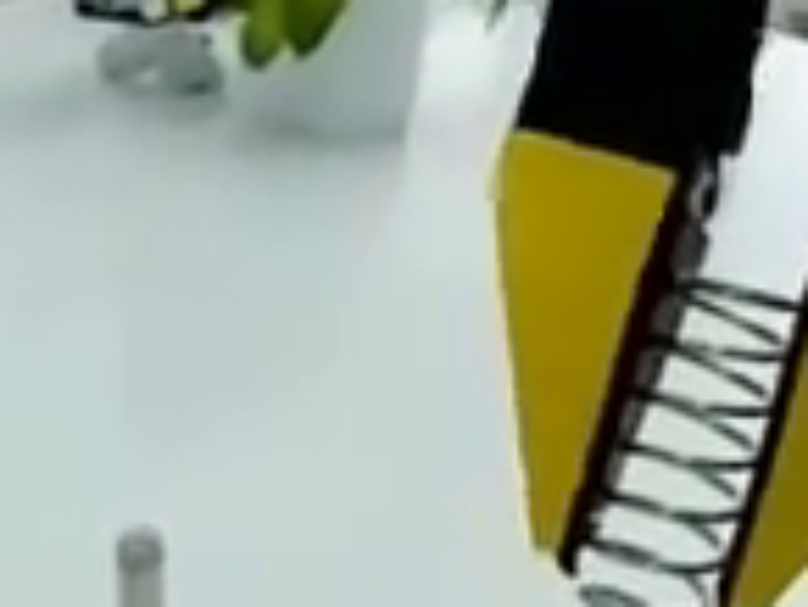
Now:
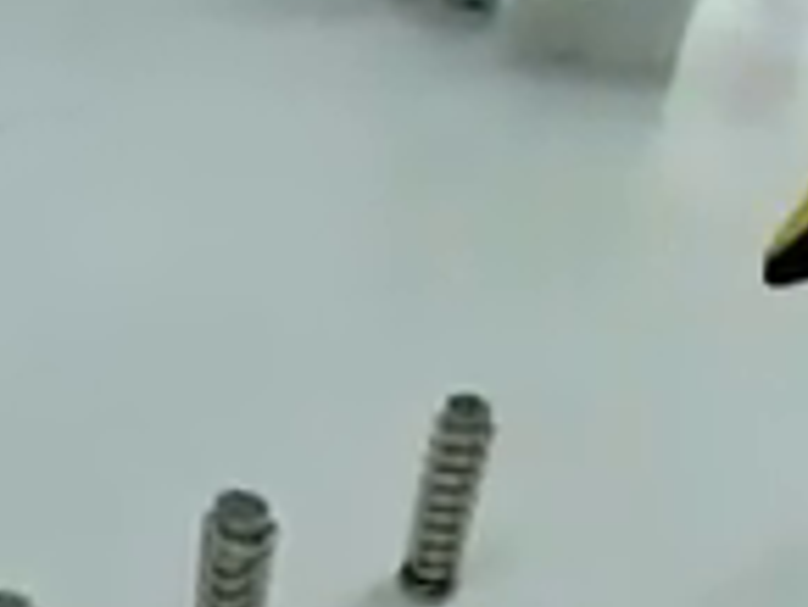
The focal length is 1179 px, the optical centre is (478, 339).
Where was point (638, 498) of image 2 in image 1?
[369, 600]
